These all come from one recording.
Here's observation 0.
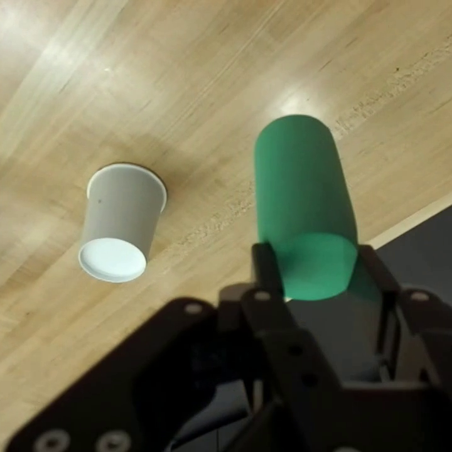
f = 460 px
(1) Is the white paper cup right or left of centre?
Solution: Left
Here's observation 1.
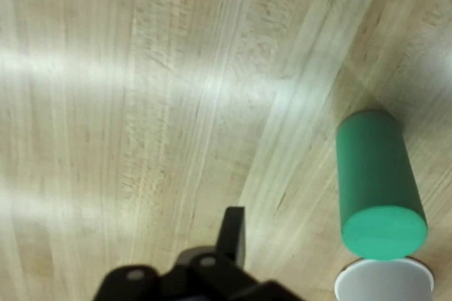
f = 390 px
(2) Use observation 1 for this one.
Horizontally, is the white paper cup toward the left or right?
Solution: Right
